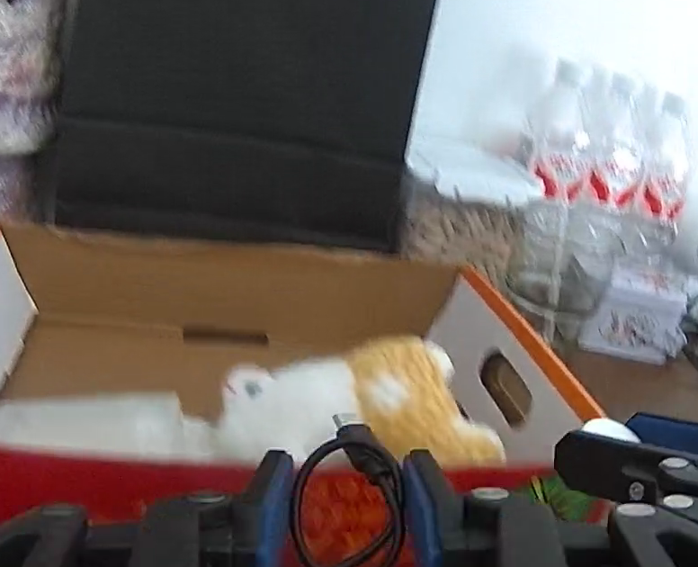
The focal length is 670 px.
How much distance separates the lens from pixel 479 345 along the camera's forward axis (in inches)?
16.75

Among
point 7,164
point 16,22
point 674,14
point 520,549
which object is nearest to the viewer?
point 520,549

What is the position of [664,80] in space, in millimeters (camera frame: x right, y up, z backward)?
(314, 204, -598)

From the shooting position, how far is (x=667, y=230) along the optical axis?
0.611 m

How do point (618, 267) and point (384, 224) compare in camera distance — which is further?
point (618, 267)

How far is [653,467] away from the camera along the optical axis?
0.166 meters

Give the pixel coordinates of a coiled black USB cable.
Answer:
[348, 518]

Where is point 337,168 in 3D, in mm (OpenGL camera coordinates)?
(-8, 83, -484)

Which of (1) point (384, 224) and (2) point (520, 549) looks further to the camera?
(1) point (384, 224)

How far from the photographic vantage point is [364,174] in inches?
19.12

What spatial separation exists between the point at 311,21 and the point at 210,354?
0.777 feet

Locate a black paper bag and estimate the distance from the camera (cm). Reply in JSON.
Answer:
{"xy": [249, 59], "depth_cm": 44.9}

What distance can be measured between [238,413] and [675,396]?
381 millimetres

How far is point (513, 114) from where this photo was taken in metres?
0.600

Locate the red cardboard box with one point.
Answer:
[87, 491]

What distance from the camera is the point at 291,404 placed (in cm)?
30.1

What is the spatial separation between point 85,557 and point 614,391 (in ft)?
1.569

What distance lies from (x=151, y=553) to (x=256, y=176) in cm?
41.9

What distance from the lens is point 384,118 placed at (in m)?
0.468

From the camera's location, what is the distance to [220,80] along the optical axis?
45.1cm
